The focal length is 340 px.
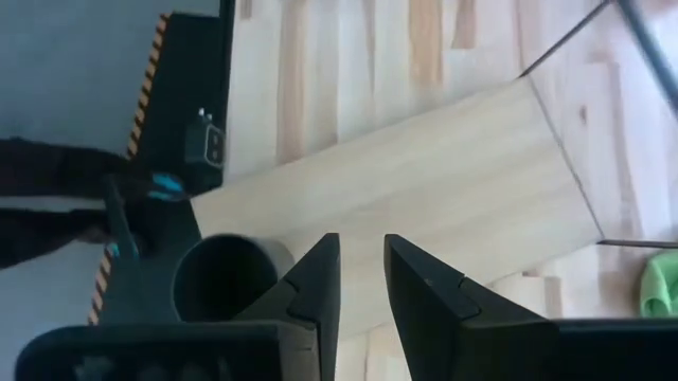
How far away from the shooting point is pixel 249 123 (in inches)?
17.24

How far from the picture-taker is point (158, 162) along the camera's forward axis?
4.345 ft

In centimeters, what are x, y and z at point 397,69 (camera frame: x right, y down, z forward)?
(7.5, -15.4, 44.2)

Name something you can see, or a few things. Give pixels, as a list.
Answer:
- black cup [221,280]

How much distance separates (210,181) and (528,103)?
0.377 meters

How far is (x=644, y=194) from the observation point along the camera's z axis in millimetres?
411

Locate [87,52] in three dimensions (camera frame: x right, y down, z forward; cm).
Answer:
(-102.6, -56.0, 139.0)

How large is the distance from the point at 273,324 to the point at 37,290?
168.4 cm

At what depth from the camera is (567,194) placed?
368mm

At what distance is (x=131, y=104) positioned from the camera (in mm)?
1360

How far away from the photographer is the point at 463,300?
66mm

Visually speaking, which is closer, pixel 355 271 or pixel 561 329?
pixel 561 329

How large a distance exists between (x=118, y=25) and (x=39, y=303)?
111.6cm

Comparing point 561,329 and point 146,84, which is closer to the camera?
point 561,329

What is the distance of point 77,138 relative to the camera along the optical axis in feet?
4.419

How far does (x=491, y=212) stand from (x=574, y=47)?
26.0 cm

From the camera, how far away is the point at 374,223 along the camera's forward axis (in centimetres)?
37.1

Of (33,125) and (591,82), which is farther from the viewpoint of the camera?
(33,125)
